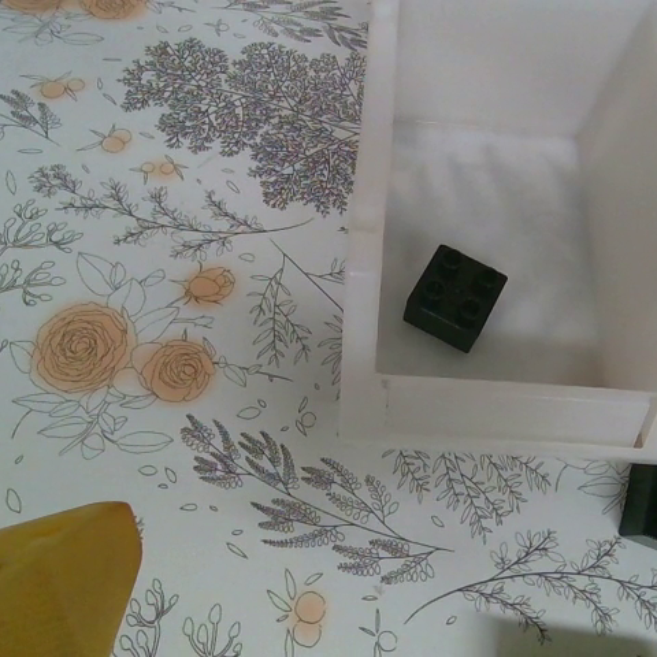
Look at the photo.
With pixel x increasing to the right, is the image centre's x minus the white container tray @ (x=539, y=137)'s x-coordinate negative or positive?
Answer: Negative.
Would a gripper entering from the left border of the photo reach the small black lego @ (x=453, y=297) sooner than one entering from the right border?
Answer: No.
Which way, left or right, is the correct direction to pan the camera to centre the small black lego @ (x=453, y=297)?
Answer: Right.
